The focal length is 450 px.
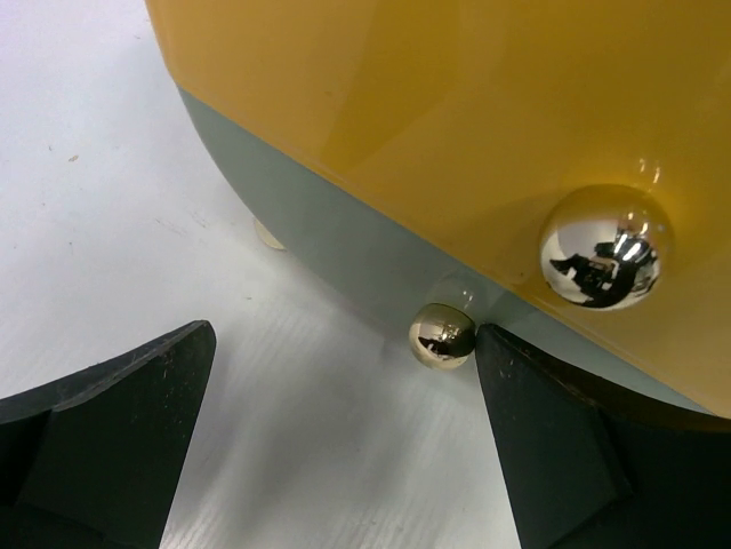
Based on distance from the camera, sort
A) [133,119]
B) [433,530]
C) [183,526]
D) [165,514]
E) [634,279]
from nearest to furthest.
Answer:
[634,279]
[165,514]
[183,526]
[433,530]
[133,119]

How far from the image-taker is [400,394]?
19.5 cm

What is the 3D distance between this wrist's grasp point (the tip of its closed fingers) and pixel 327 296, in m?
0.054

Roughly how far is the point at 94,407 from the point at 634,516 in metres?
0.095

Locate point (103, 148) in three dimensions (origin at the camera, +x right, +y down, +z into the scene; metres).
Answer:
(-0.116, -0.060, 0.199)

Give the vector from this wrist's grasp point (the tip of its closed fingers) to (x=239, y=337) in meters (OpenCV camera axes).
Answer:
(-0.045, 0.006, 0.037)

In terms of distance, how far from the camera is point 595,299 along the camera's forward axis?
0.084m

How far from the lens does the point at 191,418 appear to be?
132 mm

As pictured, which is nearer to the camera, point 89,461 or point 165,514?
point 89,461

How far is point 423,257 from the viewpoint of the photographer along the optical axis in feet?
0.435

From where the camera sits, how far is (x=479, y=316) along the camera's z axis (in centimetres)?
14.1

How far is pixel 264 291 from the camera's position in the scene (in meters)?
0.196

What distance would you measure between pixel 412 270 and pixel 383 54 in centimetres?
6.6

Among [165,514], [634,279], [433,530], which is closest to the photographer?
[634,279]

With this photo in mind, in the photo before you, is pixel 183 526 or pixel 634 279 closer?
pixel 634 279

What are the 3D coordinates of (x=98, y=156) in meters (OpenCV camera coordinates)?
(-0.117, -0.056, 0.197)

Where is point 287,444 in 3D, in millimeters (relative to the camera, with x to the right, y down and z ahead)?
(-29, 65, 177)

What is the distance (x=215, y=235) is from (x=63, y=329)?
70 mm

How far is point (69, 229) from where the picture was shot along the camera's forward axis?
184 millimetres

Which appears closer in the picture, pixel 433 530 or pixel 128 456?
pixel 128 456

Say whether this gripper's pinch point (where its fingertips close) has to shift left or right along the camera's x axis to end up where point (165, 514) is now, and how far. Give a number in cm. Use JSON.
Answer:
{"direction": "left", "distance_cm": 4.5}

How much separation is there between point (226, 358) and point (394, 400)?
0.073 meters

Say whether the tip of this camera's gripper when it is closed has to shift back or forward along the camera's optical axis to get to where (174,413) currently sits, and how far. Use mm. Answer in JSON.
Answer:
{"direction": "back", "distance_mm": 30}

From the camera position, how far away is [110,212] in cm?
19.0

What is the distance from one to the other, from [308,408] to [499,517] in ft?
0.307

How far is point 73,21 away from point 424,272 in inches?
8.57

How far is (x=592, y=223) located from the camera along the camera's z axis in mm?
82
